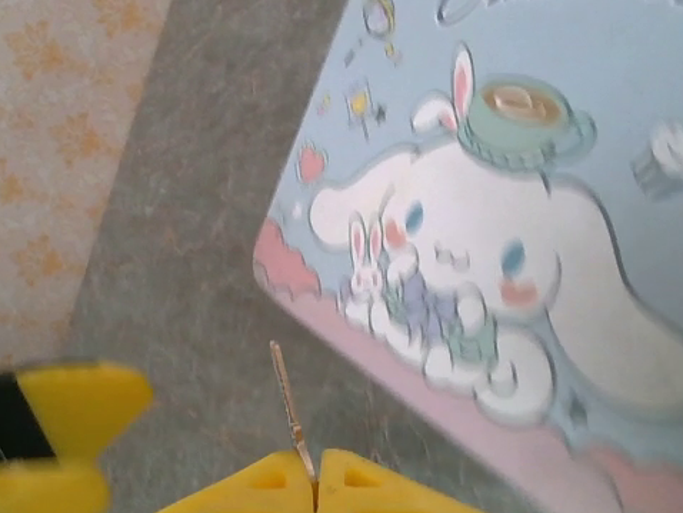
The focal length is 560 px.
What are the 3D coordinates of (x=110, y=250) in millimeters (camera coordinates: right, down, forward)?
(-226, -5, 536)

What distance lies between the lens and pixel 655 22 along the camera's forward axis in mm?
122

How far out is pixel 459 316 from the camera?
0.142 metres

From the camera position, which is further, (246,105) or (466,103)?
(246,105)

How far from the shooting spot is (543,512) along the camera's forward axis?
190mm

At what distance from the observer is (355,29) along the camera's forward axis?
0.200 meters

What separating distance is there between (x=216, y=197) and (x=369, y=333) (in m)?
0.268

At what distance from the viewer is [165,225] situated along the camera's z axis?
45.8cm

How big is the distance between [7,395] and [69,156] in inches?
15.95

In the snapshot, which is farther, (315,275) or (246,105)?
(246,105)

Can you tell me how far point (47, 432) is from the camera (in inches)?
10.18

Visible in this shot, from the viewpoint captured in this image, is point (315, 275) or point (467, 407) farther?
point (315, 275)

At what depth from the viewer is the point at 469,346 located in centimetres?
13.8

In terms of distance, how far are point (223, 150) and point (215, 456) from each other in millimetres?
215

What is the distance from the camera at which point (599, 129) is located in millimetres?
126

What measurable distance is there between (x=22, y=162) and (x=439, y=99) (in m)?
0.544

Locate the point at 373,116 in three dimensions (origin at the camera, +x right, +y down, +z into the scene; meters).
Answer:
(0.010, -0.045, 0.182)
